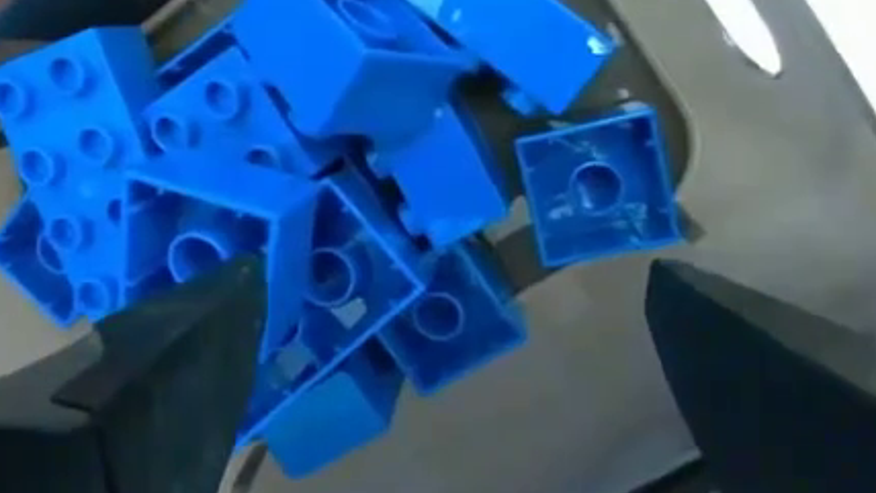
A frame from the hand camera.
Input: Which way, right or left in the image, would the blue brick at pixel (x=443, y=168) be shoved if the blue block at pixel (x=596, y=178) were pushed straight into it?
Output: left
Input: Suppose the blue block at pixel (x=596, y=178) is to be moved into the blue brick at pixel (x=443, y=168)'s column of the photo. Is the needed shift toward the left?
Output: yes
